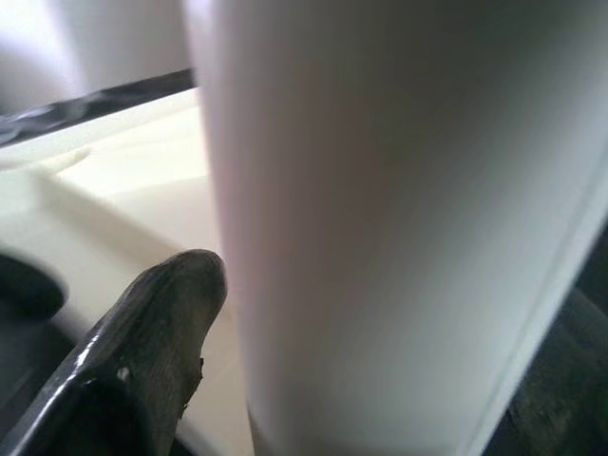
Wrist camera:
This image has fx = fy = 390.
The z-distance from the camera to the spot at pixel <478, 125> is 0.04 metres.
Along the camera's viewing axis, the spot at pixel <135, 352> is 0.06 metres out.
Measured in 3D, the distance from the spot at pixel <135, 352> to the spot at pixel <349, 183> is 0.04 metres.
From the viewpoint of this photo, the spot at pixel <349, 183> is 0.05 metres away.
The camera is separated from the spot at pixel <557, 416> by 0.06 metres.
